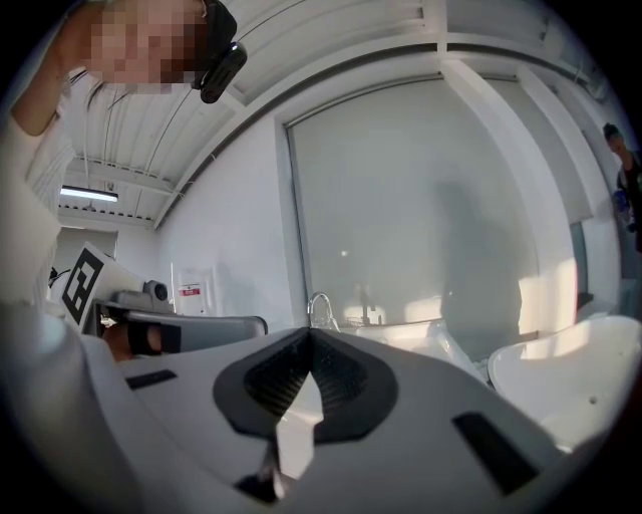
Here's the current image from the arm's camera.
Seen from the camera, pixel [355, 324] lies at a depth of 803 millimeters.
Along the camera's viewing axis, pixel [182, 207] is 1734 millimeters out.
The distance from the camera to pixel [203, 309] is 1161 millimeters.
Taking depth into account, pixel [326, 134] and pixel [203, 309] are 1813 millimeters apart.
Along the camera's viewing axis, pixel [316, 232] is 947 millimeters out.
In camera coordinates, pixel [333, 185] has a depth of 918 millimeters.
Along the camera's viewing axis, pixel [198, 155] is 1287 millimeters out.
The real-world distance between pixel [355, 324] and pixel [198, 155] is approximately 2280 millimeters.
